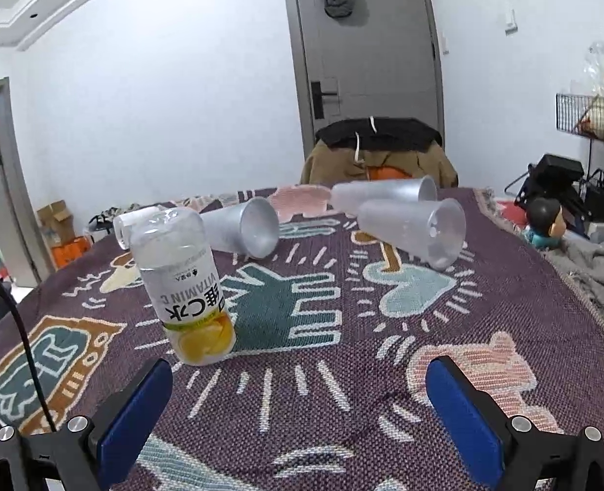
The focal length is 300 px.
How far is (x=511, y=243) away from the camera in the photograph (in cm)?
37.4

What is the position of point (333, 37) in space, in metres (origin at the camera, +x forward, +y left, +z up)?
(1.476, -0.186, 1.239)

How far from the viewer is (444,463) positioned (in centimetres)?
13.6

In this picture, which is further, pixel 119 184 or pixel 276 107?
pixel 119 184

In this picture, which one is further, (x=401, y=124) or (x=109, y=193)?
(x=109, y=193)

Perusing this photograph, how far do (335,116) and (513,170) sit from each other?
42.21 inches

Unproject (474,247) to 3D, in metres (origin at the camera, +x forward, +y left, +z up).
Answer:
(0.391, -0.253, 0.002)

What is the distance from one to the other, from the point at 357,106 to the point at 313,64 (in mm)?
365

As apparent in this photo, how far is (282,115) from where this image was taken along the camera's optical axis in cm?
171.5

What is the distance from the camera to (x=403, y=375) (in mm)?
206

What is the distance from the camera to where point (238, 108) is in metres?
1.707

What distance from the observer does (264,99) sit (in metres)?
1.680

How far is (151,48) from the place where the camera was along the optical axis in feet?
4.989

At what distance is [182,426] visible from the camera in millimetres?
182

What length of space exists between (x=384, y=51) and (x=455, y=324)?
178.5cm

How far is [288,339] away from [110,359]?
0.620ft

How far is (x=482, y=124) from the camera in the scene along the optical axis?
3.771ft

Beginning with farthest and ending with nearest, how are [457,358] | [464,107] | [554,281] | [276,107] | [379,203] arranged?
[276,107] > [464,107] > [379,203] > [554,281] > [457,358]

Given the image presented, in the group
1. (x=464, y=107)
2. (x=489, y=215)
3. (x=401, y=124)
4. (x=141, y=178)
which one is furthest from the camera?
(x=141, y=178)

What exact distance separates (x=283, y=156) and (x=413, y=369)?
1756mm

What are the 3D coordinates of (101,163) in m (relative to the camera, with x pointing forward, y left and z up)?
(1.882, 1.523, 0.665)

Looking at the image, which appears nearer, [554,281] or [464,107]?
[554,281]

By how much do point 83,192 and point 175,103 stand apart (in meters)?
1.118
